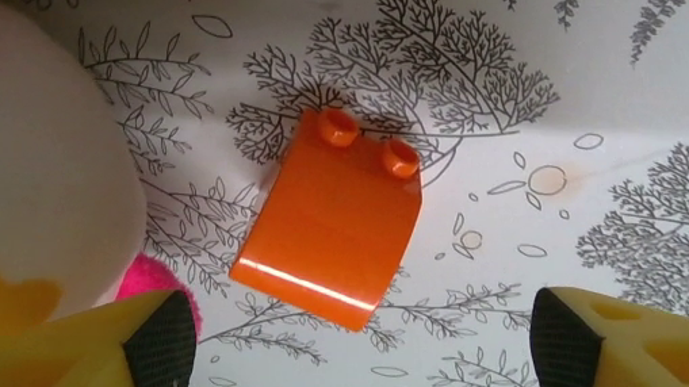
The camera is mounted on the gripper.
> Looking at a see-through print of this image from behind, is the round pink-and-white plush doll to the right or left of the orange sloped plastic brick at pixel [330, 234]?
right
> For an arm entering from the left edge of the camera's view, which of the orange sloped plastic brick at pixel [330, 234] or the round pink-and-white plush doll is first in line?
the round pink-and-white plush doll
